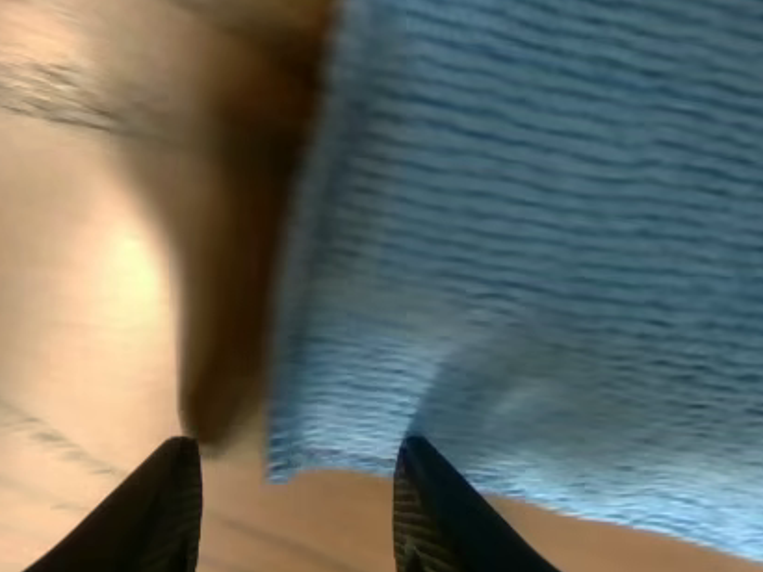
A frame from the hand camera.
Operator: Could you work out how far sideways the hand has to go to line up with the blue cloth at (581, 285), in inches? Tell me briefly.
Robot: Roughly 1.5 inches to the right for the blue cloth.
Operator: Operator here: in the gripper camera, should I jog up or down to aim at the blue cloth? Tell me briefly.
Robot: Up.
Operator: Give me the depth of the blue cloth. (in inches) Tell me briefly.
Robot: Somewhere near 3.0 inches.
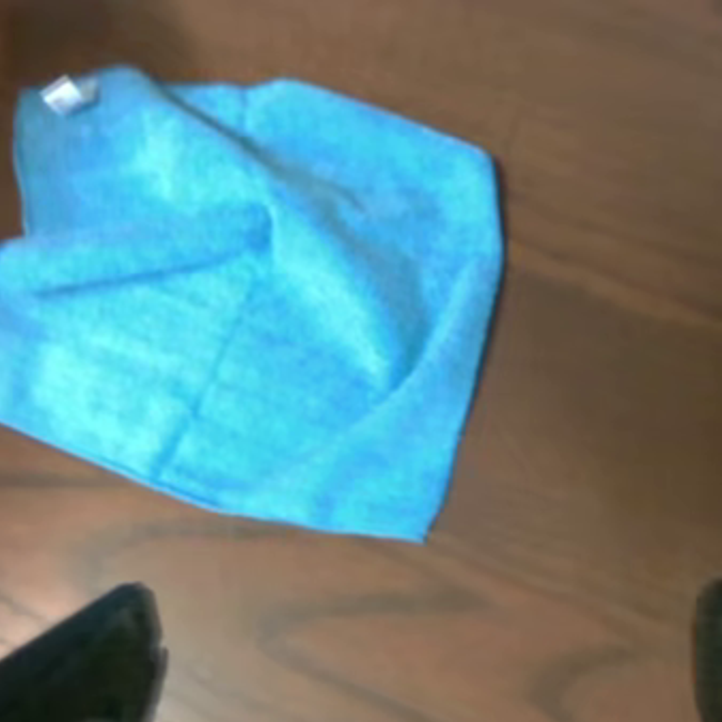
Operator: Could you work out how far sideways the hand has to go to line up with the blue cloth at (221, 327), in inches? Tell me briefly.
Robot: Roughly 4.3 inches to the left for the blue cloth.
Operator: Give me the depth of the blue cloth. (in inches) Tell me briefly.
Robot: Somewhere near 15.0 inches.
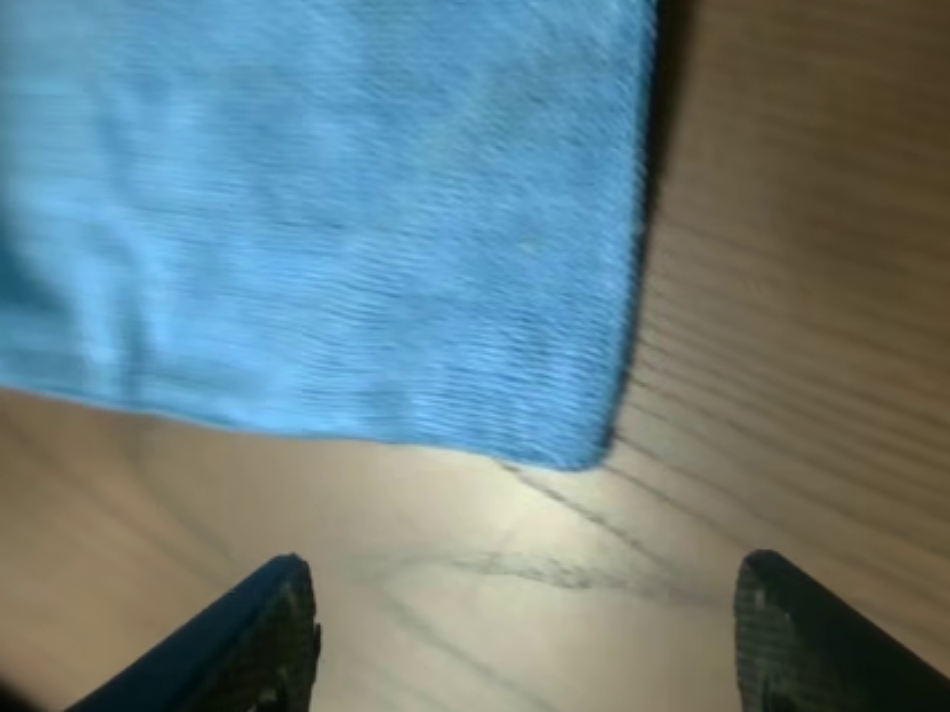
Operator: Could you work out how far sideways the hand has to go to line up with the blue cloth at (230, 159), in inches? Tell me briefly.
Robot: Roughly 3.0 inches to the left for the blue cloth.
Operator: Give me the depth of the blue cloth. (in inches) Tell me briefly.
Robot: Somewhere near 7.8 inches.
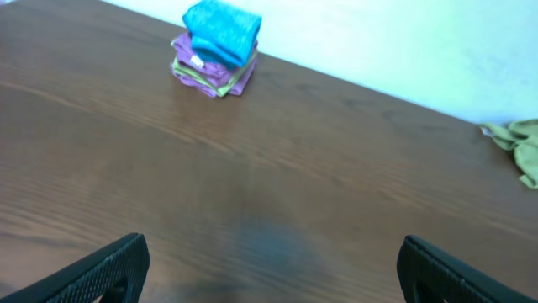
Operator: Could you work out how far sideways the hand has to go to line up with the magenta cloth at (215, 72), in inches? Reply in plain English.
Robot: Roughly 3.7 inches to the left for the magenta cloth at (215, 72).
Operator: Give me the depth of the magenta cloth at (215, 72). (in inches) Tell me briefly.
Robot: Somewhere near 17.9 inches.
